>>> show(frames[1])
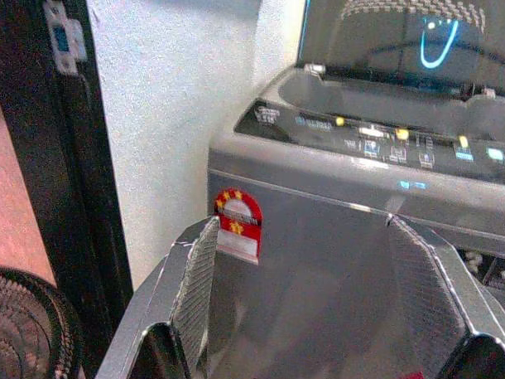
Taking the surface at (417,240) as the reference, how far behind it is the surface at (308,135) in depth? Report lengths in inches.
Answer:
About 12.5 inches.
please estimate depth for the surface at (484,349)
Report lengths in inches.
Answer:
About 2.5 inches.
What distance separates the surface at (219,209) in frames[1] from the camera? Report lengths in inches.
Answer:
About 16.9 inches.
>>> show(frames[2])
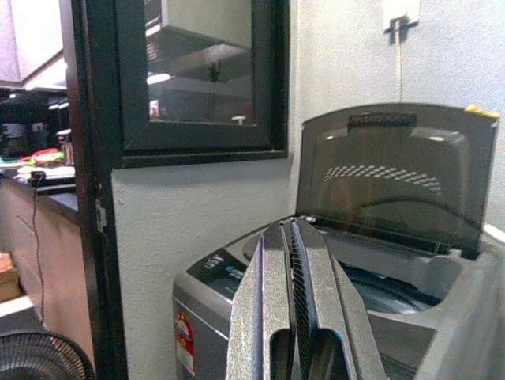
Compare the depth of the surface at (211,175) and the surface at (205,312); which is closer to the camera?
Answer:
The surface at (205,312).
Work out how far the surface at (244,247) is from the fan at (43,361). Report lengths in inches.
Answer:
About 24.8 inches.
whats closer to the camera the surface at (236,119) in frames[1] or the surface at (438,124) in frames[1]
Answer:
The surface at (236,119) in frames[1].
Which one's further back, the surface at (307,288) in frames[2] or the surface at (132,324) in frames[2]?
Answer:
The surface at (132,324) in frames[2].
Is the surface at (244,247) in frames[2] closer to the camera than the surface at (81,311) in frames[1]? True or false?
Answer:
False.
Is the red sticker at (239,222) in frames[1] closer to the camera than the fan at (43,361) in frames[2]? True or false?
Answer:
True.
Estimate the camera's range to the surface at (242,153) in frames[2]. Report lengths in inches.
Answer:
About 35.5 inches.
